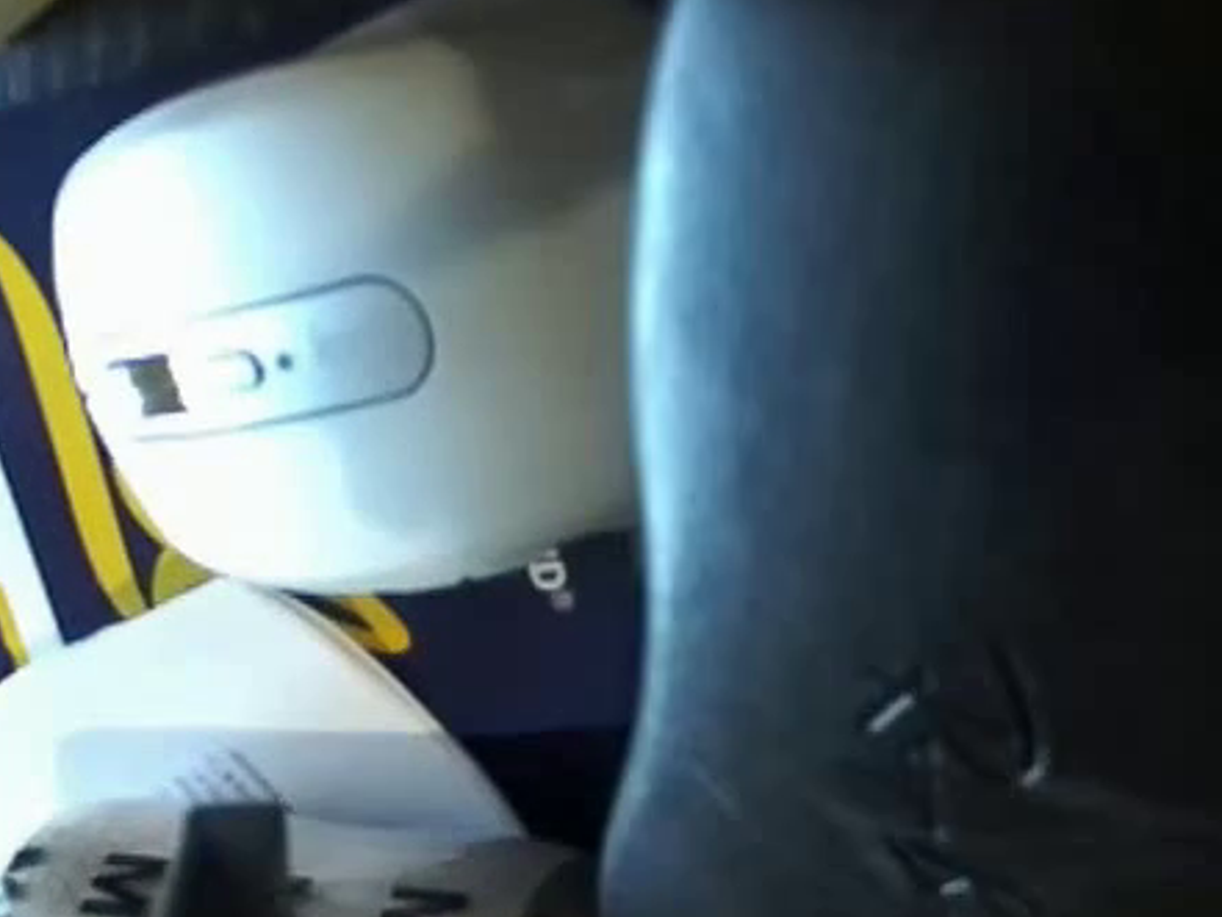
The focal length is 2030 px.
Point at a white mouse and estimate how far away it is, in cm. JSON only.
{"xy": [347, 225], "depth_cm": 20.4}
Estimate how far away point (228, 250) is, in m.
0.21
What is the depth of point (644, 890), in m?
0.18
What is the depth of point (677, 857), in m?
0.17
